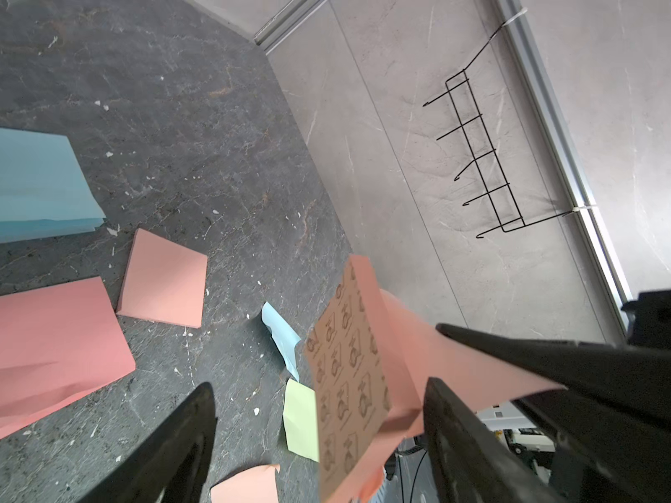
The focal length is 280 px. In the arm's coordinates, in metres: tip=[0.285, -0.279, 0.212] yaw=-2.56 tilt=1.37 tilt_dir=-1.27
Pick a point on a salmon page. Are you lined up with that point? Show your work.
Salmon page: at (463, 370)
Where the gripper would land if lowered vertically: (75, 458)
Error right in the picture ≈ 0.034 m
Error up in the picture ≈ 0.010 m
Picture right, in the arm's axes = (cos(yaw), sin(yaw)) = (cos(-2.56), sin(-2.56)) = (-0.836, -0.549)
Picture up, in the arm's axes = (-sin(yaw), cos(yaw)) = (0.549, -0.836)
Move = error right · picture right + error up · picture up = 0.034 · (-0.836, -0.549) + 0.010 · (0.549, -0.836) = (-0.023, -0.027) m
Goal = tip + move = (0.285, -0.279) + (-0.023, -0.027) = (0.262, -0.306) m
Length of the move = √((-0.023)² + (-0.027)²) = 0.035 m
Lined up (within 0.02 m)? 0.035 ≥ 0.02, so no
